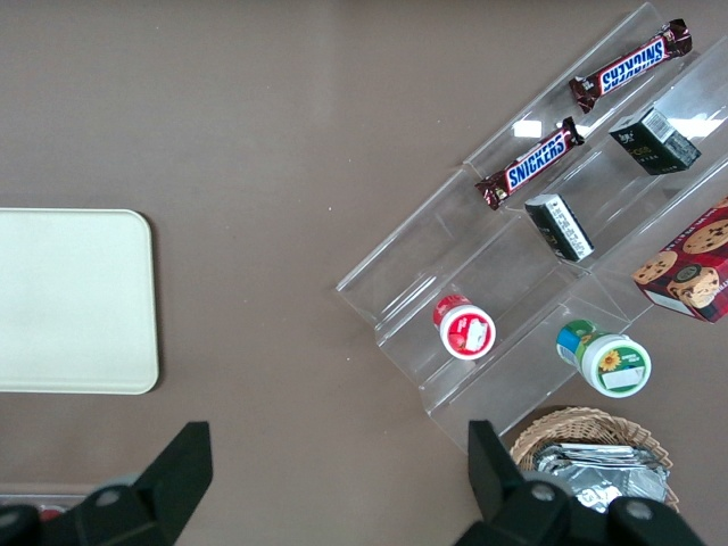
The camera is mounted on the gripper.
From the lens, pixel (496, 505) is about 4.3 in away.
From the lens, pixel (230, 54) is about 22.3 in away.
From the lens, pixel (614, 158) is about 22.5 in away.
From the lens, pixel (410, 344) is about 23.4 in away.
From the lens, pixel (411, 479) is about 25.2 in away.
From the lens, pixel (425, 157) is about 22.8 in away.
